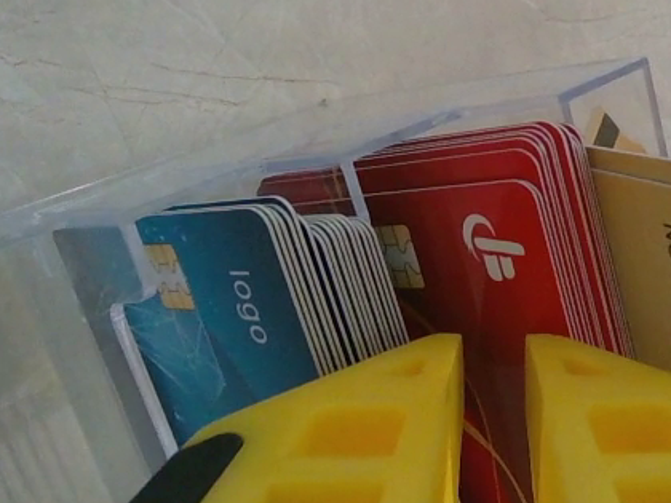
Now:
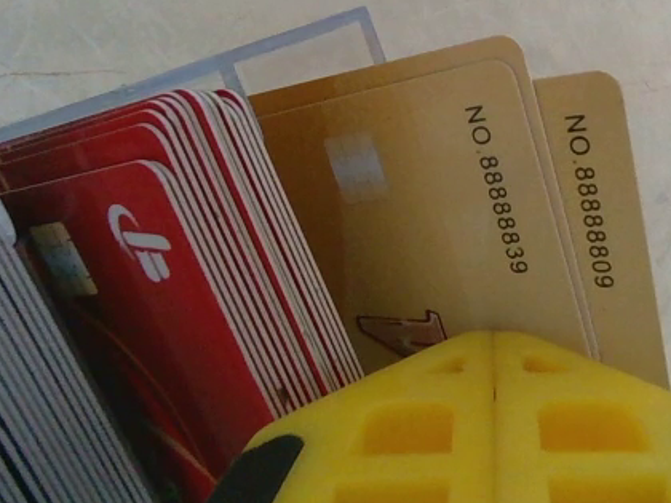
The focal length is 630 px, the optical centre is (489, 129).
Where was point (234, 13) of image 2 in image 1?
[423, 38]
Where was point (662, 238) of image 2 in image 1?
out of view
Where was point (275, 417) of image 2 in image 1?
on the gripper
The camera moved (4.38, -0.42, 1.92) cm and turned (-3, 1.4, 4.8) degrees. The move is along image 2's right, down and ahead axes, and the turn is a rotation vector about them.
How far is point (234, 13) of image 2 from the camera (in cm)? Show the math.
In image 1: (423, 38)
Lens distortion: small
Without the rotation = (423, 38) rotated by (3, -1.4, -4.8) degrees = (398, 10)
Disparity in x = 398 - 234 = 164 px
Pixels from centre = 398 - 489 = -91 px
Depth = (focal length * move right - pixels from centre * move ahead) / disparity = (630 * 4.38 - (-91) * 1.92) / 164 = (2759.4 - (-174.72)) / 164 = 2934.12 / 164 = 17.9 cm
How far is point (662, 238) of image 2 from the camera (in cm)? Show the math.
In image 1: out of view, so can't triangulate
Depth by eye: about 33.8 cm
